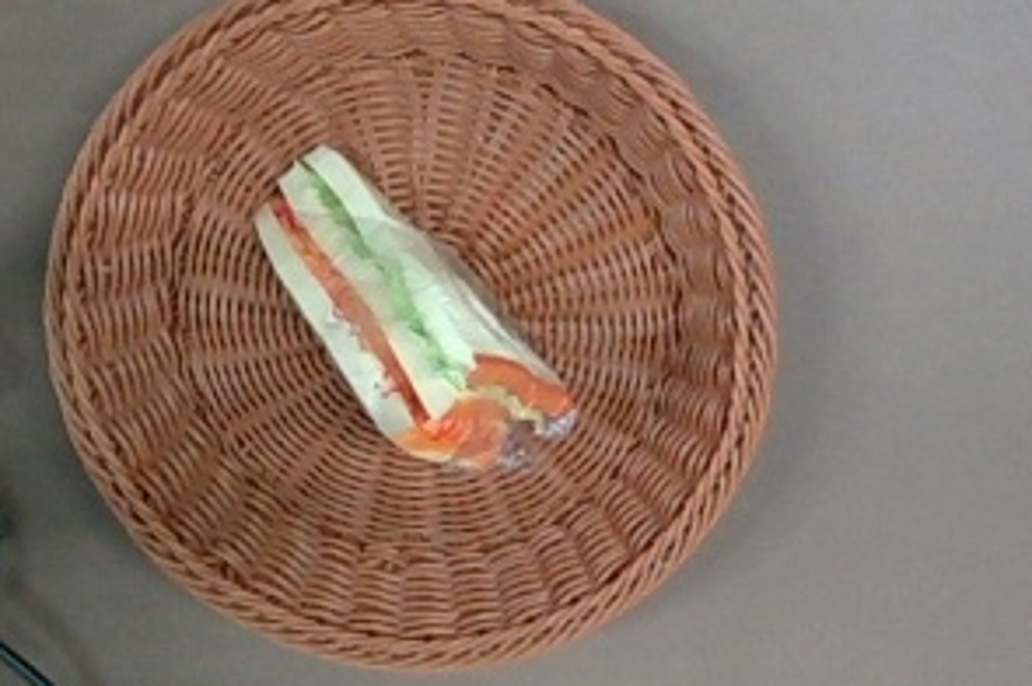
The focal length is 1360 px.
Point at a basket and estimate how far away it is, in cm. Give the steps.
Position in the image: (162, 453)
Edge pixels: (43, 316), (774, 316)
Size in the image = 774 − 43 = 731 px
Actual size ≈ 29.8 cm
Distance from the camera = focal length × actual size / size in the image = 1360 × 29.8 / 731 = 55.4 cm
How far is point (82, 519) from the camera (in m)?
0.625
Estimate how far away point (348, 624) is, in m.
0.578
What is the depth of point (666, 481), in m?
0.570
